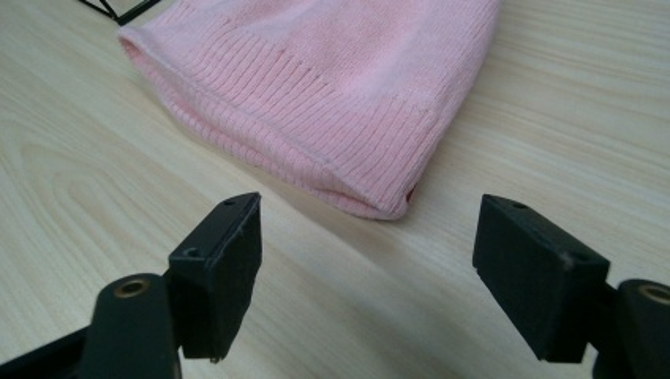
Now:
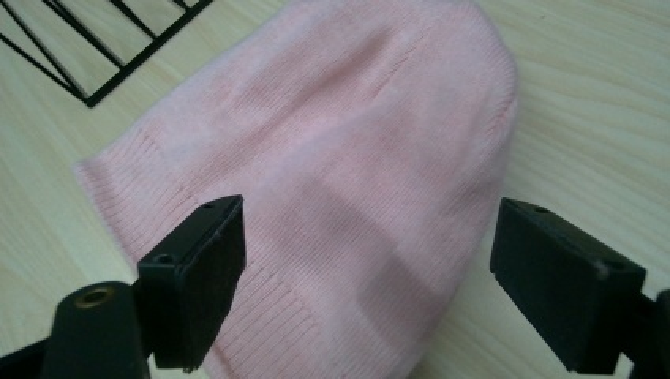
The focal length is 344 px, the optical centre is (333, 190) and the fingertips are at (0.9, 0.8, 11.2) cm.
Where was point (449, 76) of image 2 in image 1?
out of view
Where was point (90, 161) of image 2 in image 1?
[133, 28]
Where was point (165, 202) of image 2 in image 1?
[212, 33]
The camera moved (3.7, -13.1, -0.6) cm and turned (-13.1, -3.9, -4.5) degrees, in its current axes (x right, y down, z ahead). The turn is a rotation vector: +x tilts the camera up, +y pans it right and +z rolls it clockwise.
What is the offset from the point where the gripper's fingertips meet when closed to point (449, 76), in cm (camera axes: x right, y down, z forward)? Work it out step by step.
Match in image 1: out of view, so can't triangulate
Depth ≈ 15.1 cm
Right of the camera = (x - centre x) * depth / focal length = (449 - 333) * 15.1 / 344 = 5.1 cm
Down from the camera = (y - centre y) * depth / focal length = (76 - 190) * 15.1 / 344 = -5.0 cm
Offset = (right, down, depth) - fingertips = (5.1, -5.0, 15.1) - (0.9, 0.8, 11.2) = (4.2, -5.8, 3.9) cm
Between the fingers? no
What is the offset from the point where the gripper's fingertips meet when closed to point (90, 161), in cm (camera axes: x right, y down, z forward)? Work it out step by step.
Match in image 1: (133, 28)
Lens distortion: small
Corrected for the turn = (133, 28) rotated by (13.1, 3.9, 4.5) degrees = (153, -90)
Parallax in y = -90 - 161 = -251 px
Pixels from centre = -90 - 190 = -280 px
Depth = (focal length * move down - pixels from centre * move ahead) / parallax = (344 * (-13.1) - (-280) * (-0.6)) / (-251) = (-4506.4 - 168) / (-251) = -4674.4 / (-251) = 18.6 cm
Right of the camera ≈ -13.3 cm
Down from the camera ≈ -1.6 cm
Offset = (right, down, depth) - fingertips = (-13.3, -1.6, 18.6) - (0.9, 0.8, 11.2) = (-14.2, -2.4, 7.4) cm
Between the fingers? no
